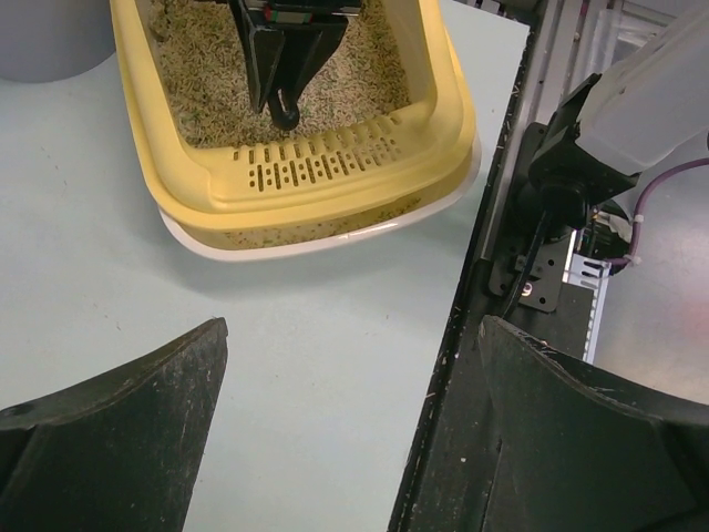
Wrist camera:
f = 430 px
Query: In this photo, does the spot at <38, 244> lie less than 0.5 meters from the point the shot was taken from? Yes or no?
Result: yes
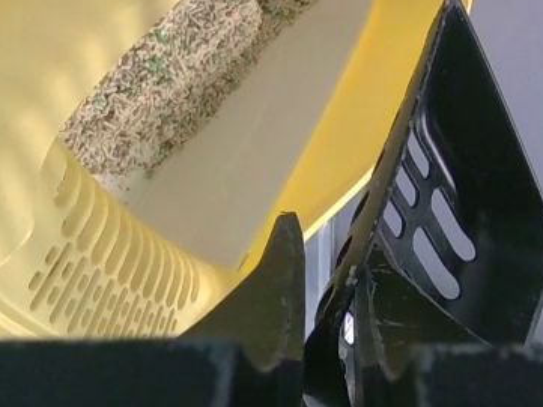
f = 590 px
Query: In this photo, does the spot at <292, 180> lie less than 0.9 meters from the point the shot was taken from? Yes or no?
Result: yes
